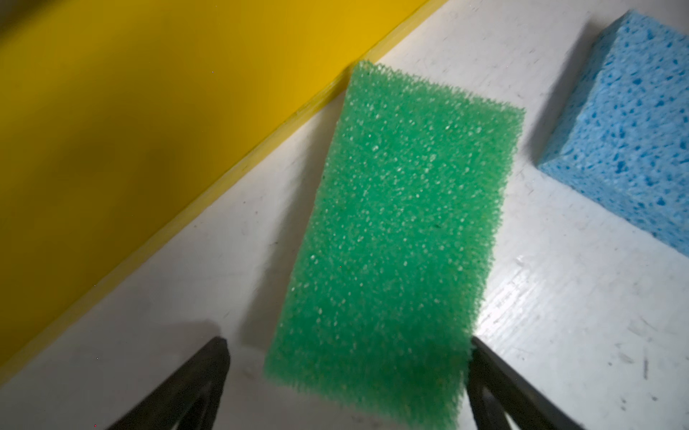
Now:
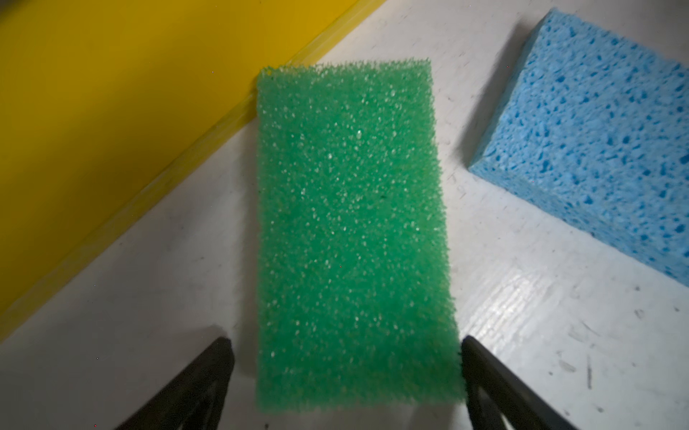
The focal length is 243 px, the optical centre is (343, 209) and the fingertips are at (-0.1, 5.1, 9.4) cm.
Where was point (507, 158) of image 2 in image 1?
[584, 158]
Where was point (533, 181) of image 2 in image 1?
[609, 181]
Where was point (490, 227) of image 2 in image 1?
[556, 224]
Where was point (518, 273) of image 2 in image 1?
[581, 269]
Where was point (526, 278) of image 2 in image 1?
[589, 274]
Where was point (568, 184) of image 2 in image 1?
[642, 185]
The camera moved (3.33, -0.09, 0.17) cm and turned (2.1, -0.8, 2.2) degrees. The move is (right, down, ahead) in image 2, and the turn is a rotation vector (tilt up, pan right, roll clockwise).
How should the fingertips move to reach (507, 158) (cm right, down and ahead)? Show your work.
Match in image 1: (584, 158)
Lens distortion: small
With the camera's turn undone = (584, 158) rotated by (-2.1, 0.8, -2.2) degrees = (587, 157)
Disparity in x = 587 - 507 = 80 px
Pixels from centre = 587 - 343 = 244 px
Depth = (focal length × move right - pixels from centre × move ahead) / disparity = (243 × 3.33 - 244 × 0.17) / 80 = (809.19 - 41.48) / 80 = 767.71 / 80 = 9.6 cm
Right of the camera = (x - centre x) × depth / focal length = (507 - 343) × 9.6 / 243 = 6.5 cm
Down from the camera = (y - centre y) × depth / focal length = (158 - 209) × 9.6 / 243 = -2.0 cm
From the fingertips = (right, down, depth) - fingertips = (6.5, -2.0, 9.6) - (-0.1, 5.1, 9.4) = (6.6, -7.1, 0.2) cm
If I closed now, would that point be between the fingertips? no
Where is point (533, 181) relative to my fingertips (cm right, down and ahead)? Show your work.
Match in image 1: (609, 181)
Lens distortion: small
With the camera's turn undone = (609, 181) rotated by (-2.1, 0.8, -2.2) degrees = (614, 179)
Disparity in x = 614 - 533 = 81 px
Pixels from centre = 614 - 343 = 271 px
Depth = (focal length × move right - pixels from centre × move ahead) / disparity = (243 × 3.33 - 271 × 0.17) / 81 = (809.19 - 46.07) / 81 = 763.12 / 81 = 9.4 cm
Right of the camera = (x - centre x) × depth / focal length = (533 - 343) × 9.4 / 243 = 7.3 cm
Down from the camera = (y - centre y) × depth / focal length = (181 - 209) × 9.4 / 243 = -1.1 cm
From the fingertips = (right, down, depth) - fingertips = (7.3, -1.1, 9.4) - (-0.1, 5.1, 9.4) = (7.4, -6.2, 0.0) cm
If I closed now, would that point be between the fingertips? no
